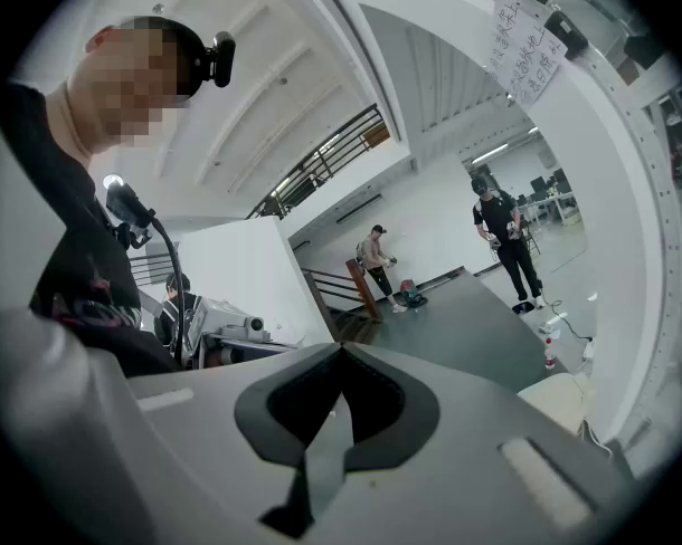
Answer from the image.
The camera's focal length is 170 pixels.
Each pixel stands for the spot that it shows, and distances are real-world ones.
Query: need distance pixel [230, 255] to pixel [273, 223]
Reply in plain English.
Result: Estimated: 0.86 meters.
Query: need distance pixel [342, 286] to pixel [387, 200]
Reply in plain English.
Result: Estimated: 2.24 meters.
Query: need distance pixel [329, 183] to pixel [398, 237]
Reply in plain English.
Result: Estimated: 1.94 meters.
